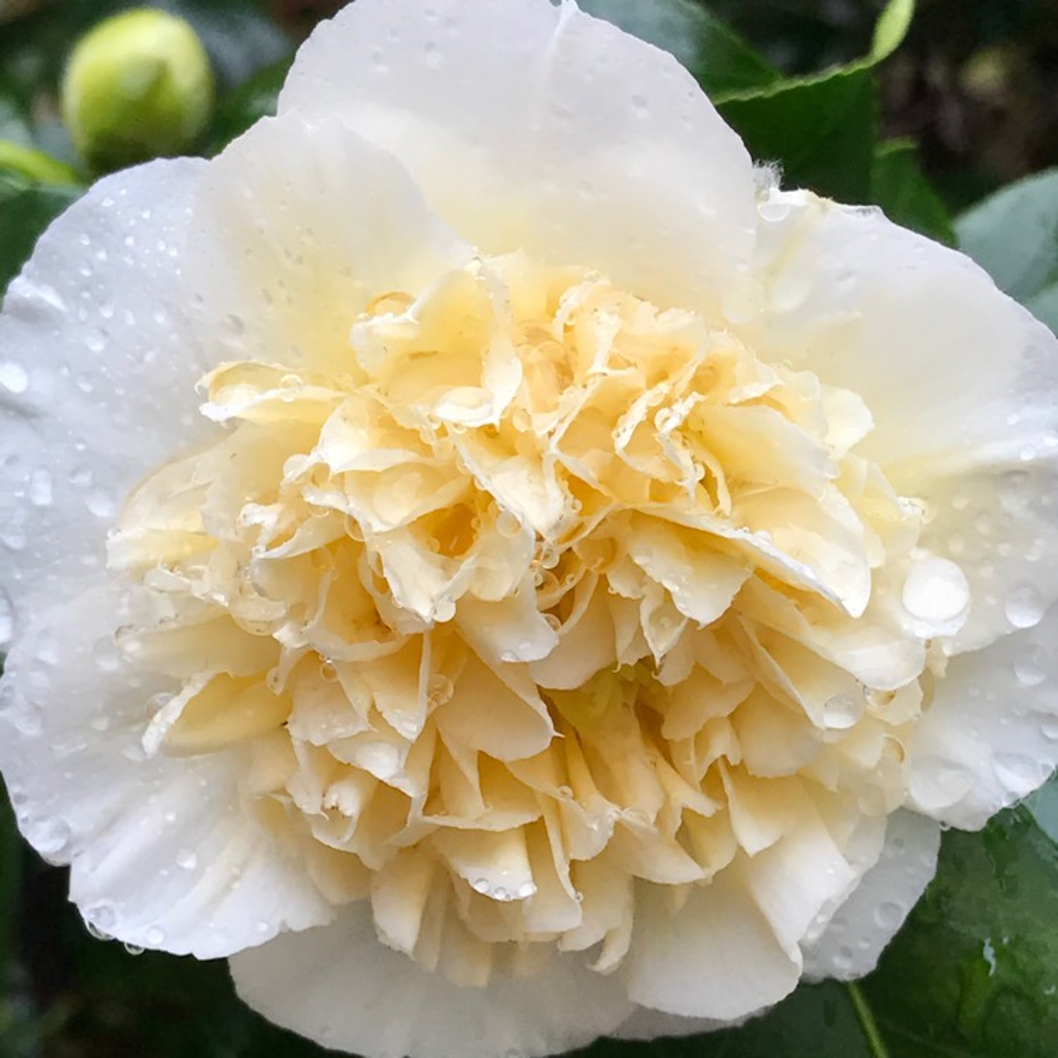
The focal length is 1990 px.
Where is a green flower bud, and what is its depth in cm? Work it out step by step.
Location: (137, 89)
Edges: (86, 161), (184, 21)
Size in the image = √((184 − 86)² + (161 − 21)²) = 171 px
Physical size ≈ 2.1 cm
Distance from the camera = focal length × physical size / size in the image = 1990 × 2.1 / 171 = 24.4 cm
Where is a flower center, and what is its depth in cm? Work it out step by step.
Location: (533, 608)
Edges: (110, 559), (935, 658)
Size in the image = √((935 − 110)² + (658 − 559)²) = 831 px
Physical size ≈ 7.1 cm
Distance from the camera = focal length × physical size / size in the image = 1990 × 7.1 / 831 = 17.0 cm
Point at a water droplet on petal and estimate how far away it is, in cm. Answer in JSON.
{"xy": [935, 590], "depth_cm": 17.1}
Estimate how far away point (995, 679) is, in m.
0.180
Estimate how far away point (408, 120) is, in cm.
17.0
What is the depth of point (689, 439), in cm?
16.9
